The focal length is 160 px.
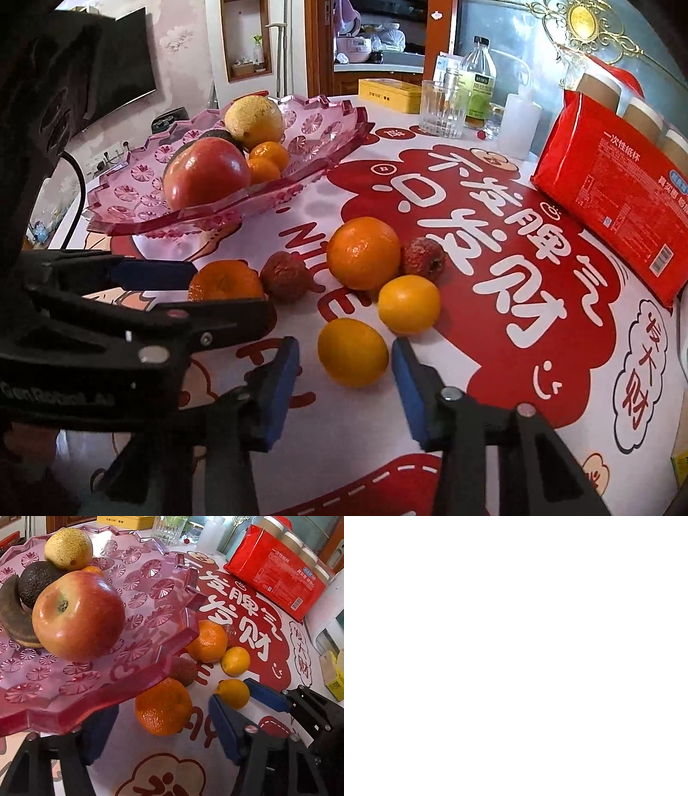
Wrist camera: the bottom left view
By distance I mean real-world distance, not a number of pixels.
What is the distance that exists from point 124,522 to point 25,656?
48.1cm

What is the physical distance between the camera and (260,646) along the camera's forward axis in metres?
0.241

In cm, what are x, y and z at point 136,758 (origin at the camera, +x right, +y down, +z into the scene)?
(-2.8, 8.5, 11.2)

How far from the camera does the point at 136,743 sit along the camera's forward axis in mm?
120

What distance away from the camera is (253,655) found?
0.223 metres

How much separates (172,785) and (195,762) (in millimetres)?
31

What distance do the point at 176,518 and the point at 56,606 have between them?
0.388 meters

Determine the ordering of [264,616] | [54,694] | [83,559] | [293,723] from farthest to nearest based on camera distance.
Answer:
[264,616]
[293,723]
[83,559]
[54,694]

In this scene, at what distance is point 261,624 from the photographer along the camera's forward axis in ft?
0.921

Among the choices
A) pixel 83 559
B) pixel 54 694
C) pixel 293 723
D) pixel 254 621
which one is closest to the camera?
pixel 54 694

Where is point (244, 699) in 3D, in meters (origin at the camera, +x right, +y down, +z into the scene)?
(0.073, 0.043, 0.146)

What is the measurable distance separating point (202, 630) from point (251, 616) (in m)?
0.177

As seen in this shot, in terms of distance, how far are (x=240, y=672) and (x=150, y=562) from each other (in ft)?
0.562

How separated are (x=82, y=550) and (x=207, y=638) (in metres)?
0.168

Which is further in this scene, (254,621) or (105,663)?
(254,621)

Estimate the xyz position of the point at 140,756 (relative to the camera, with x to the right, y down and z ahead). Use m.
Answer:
(-0.025, 0.083, 0.115)

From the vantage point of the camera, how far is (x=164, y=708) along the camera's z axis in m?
0.107

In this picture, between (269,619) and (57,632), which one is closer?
(57,632)

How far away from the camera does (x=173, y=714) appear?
0.108 meters

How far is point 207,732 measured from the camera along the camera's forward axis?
14.3 centimetres

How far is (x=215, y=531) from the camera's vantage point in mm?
344

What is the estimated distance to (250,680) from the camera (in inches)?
6.26
